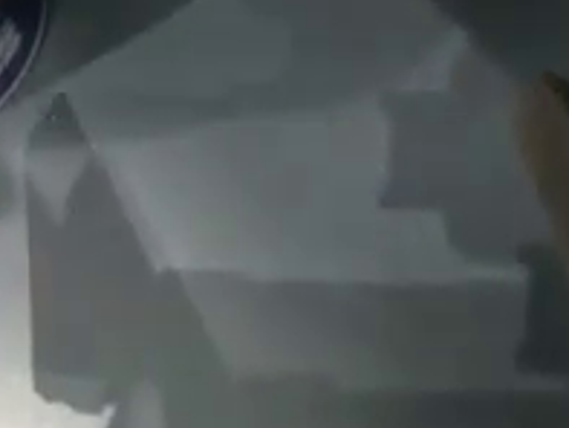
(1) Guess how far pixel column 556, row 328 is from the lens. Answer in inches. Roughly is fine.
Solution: 9 inches
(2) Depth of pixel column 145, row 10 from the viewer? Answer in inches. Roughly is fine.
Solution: 9 inches
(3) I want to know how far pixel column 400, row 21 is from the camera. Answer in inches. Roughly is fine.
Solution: 9 inches
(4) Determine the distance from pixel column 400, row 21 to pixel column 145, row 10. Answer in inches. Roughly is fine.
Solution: 2 inches
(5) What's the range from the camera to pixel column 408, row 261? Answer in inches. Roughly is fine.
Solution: 9 inches
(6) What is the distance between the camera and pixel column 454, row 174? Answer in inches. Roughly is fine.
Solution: 9 inches
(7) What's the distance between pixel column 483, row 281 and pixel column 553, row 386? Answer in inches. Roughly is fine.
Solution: 1 inch
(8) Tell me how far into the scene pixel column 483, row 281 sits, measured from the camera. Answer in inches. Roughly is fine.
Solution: 9 inches
